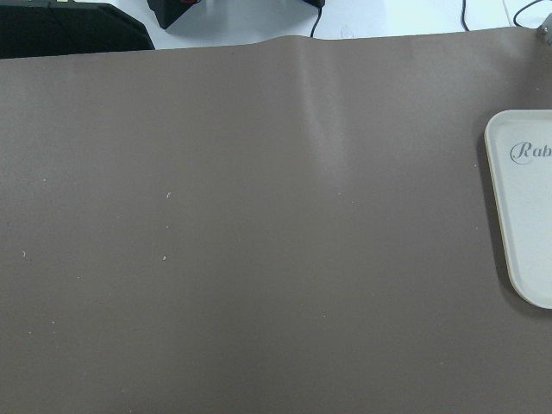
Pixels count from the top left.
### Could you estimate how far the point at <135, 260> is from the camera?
Depth: 42.6 centimetres.

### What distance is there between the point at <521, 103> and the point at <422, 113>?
Somewhere around 11.8 centimetres.

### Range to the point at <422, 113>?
47.2 centimetres, roughly.

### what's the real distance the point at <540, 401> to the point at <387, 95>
Approximately 35.3 centimetres.

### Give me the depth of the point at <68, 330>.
Maybe 40.5 centimetres.

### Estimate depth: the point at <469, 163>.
I'd estimate 44.9 centimetres.

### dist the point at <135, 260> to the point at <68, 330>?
Looks like 9.4 centimetres.

